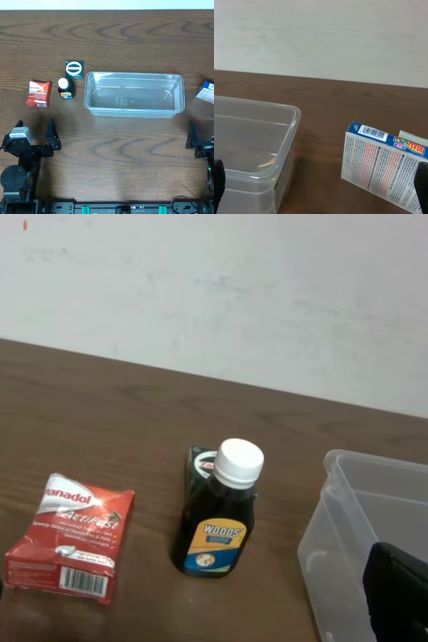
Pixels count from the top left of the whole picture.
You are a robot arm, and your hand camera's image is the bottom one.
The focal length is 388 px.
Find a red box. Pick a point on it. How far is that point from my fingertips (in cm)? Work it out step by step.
Where the fingertips would meet: at (168, 565), depth ~ 9.5 cm
Red box: at (73, 537), depth ~ 25.5 cm
Ahead = object depth - fingertip depth = 25.5 - 9.5 = 16.0 cm
Right of the fingertips ~ -6.5 cm
Down from the fingertips ~ 3.8 cm
Straight-line distance = sqrt(ahead**2 + right**2 + down**2) = sqrt(16.0**2 + (-6.5)**2 + 3.8**2) = 17.7 cm
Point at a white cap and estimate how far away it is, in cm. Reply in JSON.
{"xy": [239, 461], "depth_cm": 24.4}
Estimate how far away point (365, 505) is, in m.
0.31
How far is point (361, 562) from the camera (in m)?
0.23
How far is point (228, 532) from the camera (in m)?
0.27
